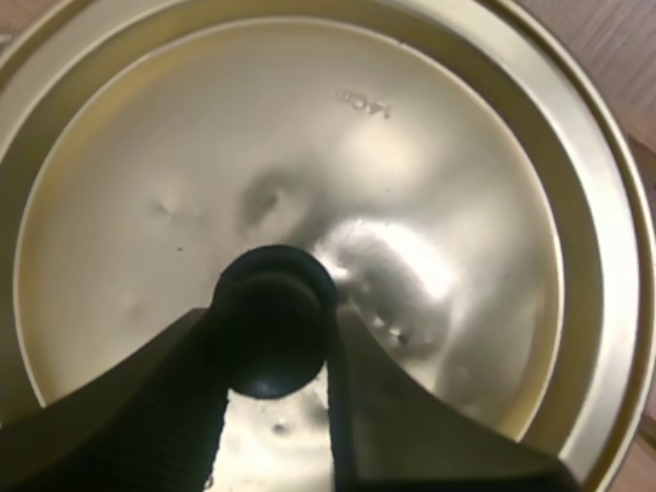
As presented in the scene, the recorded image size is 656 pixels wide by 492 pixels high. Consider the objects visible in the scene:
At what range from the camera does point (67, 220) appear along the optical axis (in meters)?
0.148

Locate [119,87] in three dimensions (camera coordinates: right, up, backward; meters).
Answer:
(-0.054, 0.041, -0.143)

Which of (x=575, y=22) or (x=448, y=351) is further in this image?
(x=575, y=22)

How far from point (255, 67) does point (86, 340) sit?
86mm

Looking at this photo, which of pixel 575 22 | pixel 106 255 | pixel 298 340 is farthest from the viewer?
pixel 575 22

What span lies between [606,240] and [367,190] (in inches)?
2.38

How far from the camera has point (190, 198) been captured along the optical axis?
0.147 m

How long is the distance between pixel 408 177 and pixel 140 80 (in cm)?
7.4

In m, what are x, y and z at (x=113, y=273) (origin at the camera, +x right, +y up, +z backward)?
(-0.057, -0.007, -0.150)

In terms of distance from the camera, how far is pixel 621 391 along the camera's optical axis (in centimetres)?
13.7

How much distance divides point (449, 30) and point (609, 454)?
11.2 centimetres

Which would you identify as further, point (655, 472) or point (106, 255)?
point (655, 472)

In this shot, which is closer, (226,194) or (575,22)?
(226,194)

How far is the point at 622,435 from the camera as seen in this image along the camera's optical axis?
137 millimetres

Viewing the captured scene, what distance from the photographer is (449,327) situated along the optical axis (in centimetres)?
14.6

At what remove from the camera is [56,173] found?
14.6cm

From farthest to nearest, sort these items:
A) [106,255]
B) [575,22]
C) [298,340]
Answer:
1. [575,22]
2. [106,255]
3. [298,340]

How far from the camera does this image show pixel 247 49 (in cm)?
14.1

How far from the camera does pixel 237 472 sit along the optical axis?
0.148 m

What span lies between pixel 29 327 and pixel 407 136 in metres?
0.113

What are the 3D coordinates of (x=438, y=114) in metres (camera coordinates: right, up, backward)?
(0.028, 0.034, -0.140)

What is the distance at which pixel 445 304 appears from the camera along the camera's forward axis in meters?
0.145
